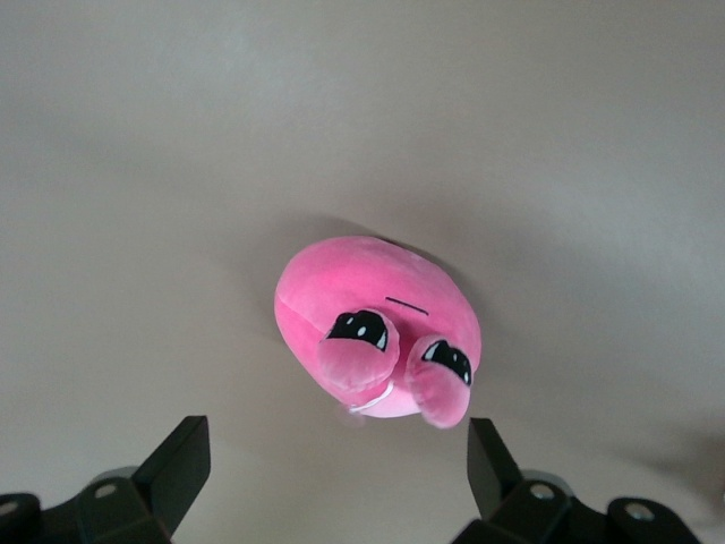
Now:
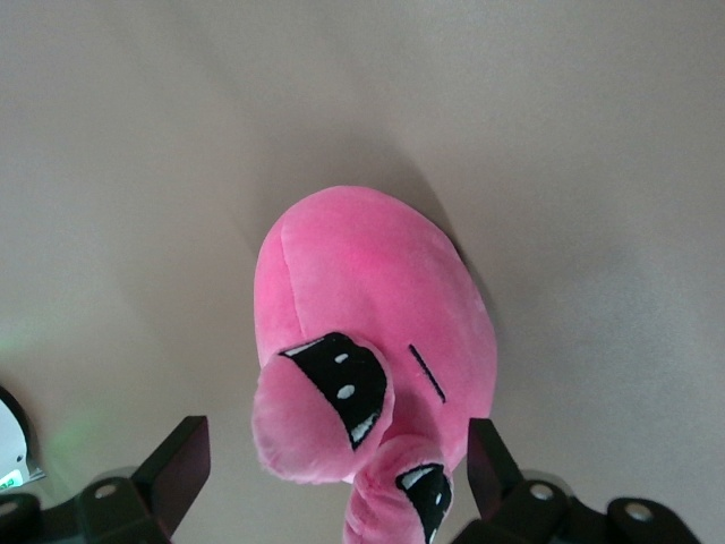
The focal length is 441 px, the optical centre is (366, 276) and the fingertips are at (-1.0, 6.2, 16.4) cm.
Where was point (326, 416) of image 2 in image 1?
[357, 344]
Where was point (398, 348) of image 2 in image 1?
[380, 303]
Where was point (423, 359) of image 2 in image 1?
[398, 300]
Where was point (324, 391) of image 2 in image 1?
[350, 337]
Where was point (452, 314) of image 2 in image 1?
[397, 268]
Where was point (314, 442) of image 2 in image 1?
[360, 359]
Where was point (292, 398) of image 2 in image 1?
[337, 351]
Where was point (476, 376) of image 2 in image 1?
[438, 292]
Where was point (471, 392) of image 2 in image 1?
[442, 301]
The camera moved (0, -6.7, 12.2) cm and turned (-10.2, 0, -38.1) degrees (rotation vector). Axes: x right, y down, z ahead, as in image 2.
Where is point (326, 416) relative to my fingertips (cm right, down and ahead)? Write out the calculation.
Match in image 1: (357, 344)
Lens distortion: small
Without the rotation = (357, 344) rotated by (10.2, 0, 38.1) degrees = (342, 251)
Shift in y = 251 − 416 = -165 px
Pixels from centre = 251 − 276 = -25 px
Depth = (focal length × move down − pixels from centre × move ahead) ÷ shift = (441 × (-6.7) − (-25) × 12.2) ÷ (-165) = (-2954.7 − (-305)) ÷ (-165) = -2649.7 ÷ (-165) = 16.1 cm
Right of the camera = (x − centre x) × depth ÷ focal length = (326 − 366) × 16.1 ÷ 441 = -1.5 cm
Down from the camera = (y − centre y) × depth ÷ focal length = (416 − 276) × 16.1 ÷ 441 = 5.1 cm
Offset = (right, down, depth) − fingertips = (-1.5, 5.1, 16.1) − (-1.0, 6.2, 16.4) = (-0.5, -1.1, -0.3) cm
Between the fingers? maybe
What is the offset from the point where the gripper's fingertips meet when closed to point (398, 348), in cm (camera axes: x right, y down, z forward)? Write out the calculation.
Match in image 1: (380, 303)
Lens distortion: small
Without the rotation = (380, 303) rotated by (10.2, 0, 38.1) degrees = (386, 233)
Shift in y = 233 − 348 = -115 px
Pixels from centre = 233 − 276 = -43 px
Depth = (focal length × move down − pixels from centre × move ahead) ÷ shift = (441 × (-6.7) − (-43) × 12.2) ÷ (-115) = (-2954.7 − (-524.6)) ÷ (-115) = -2430.1 ÷ (-115) = 21.1 cm
Right of the camera = (x − centre x) × depth ÷ focal length = (398 − 366) × 21.1 ÷ 441 = 1.5 cm
Down from the camera = (y − centre y) × depth ÷ focal length = (348 − 276) × 21.1 ÷ 441 = 3.4 cm
Offset = (right, down, depth) − fingertips = (1.5, 3.4, 21.1) − (-1.0, 6.2, 16.4) = (2.5, -2.8, 4.7) cm
Between the fingers? no
